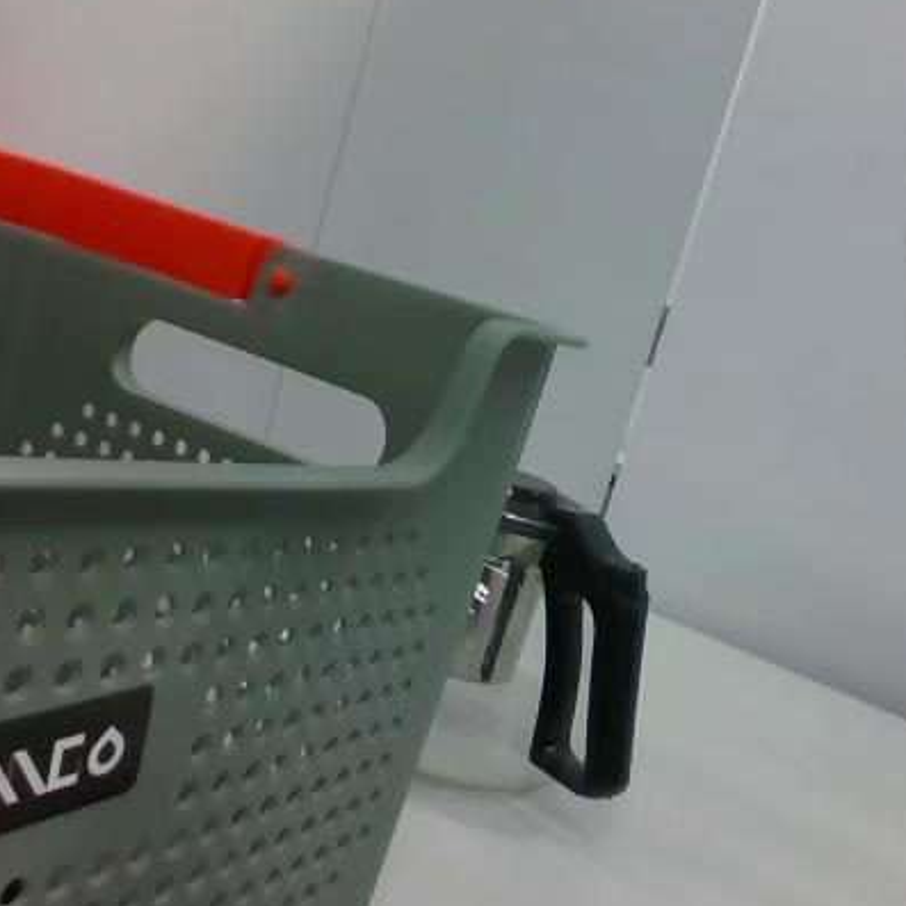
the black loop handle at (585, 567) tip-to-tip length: 10.8 cm
